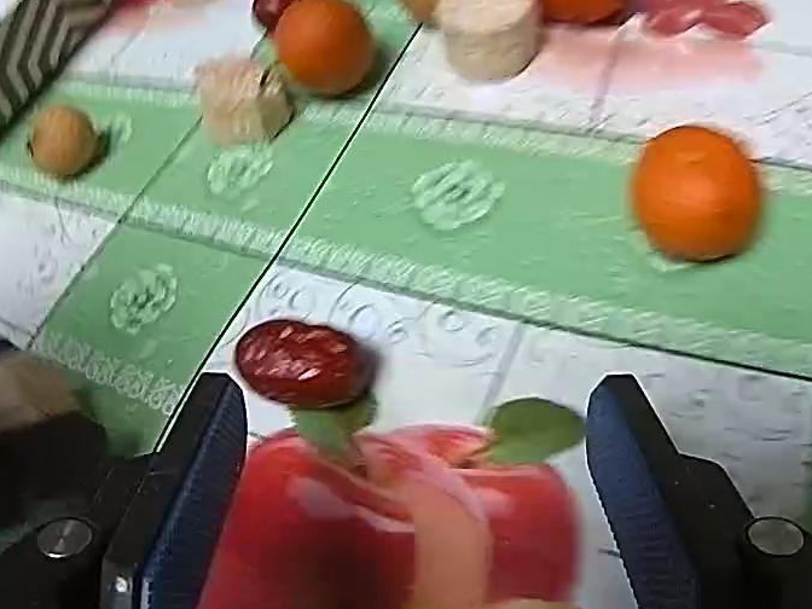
Question: Moving a pointer rightward across the image, is the wrinkled red date at (290, 361) reached after the orange at (694, 181)?
Answer: No.

Question: If the arm adds an item to the left end of the row formed by the wrinkled red date at (290, 361) and the orange at (694, 181), which one does it go next to, the orange at (694, 181) or the wrinkled red date at (290, 361)?
Answer: The wrinkled red date.

